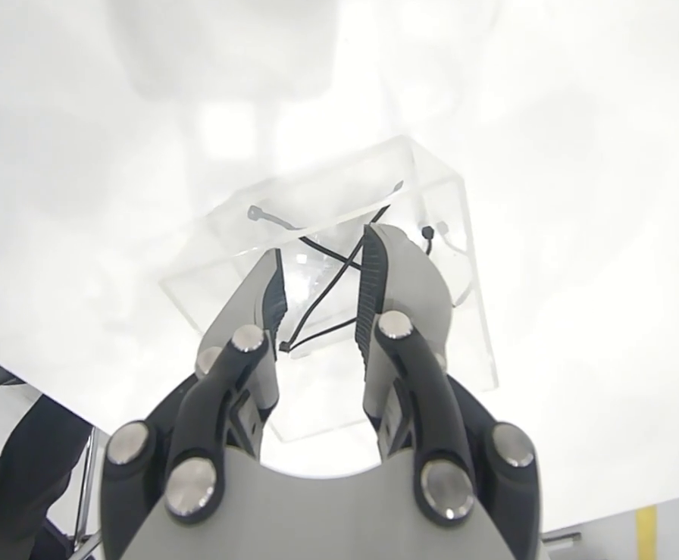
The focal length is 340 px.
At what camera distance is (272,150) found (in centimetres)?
11.9

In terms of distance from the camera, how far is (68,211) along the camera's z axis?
0.415 feet

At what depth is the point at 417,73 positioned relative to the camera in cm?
10.7

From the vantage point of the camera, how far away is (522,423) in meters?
0.232

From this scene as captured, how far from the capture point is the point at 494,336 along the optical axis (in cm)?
18.3

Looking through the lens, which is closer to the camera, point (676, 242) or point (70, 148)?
point (70, 148)

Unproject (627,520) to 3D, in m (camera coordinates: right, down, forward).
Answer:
(1.459, 1.203, 1.923)

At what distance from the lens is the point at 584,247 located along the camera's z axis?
0.504 ft

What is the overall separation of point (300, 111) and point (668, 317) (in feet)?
0.682

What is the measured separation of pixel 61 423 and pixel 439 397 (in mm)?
879

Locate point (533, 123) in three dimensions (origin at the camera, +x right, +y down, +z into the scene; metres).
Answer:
(0.070, -0.057, 0.120)

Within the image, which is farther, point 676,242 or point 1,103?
point 676,242

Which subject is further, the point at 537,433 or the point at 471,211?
the point at 537,433

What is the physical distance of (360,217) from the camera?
0.450 feet

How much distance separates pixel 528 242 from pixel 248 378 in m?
0.131

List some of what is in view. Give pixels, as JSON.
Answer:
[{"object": "zip ties", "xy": [264, 218]}, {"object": "clear box", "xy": [469, 329]}]

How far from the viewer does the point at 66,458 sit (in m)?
0.678

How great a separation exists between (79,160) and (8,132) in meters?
0.023
